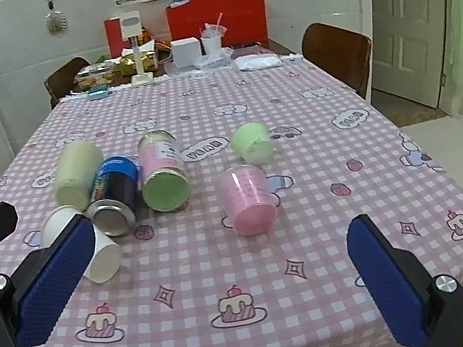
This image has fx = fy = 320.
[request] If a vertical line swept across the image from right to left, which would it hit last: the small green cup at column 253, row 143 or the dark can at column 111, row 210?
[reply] the dark can
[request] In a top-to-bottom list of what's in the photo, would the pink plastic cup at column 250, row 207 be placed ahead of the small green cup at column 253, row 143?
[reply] no
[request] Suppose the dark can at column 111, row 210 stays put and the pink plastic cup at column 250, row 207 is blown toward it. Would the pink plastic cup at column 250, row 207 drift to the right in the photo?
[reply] no
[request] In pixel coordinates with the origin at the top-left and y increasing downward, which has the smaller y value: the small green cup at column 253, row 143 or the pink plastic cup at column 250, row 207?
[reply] the small green cup
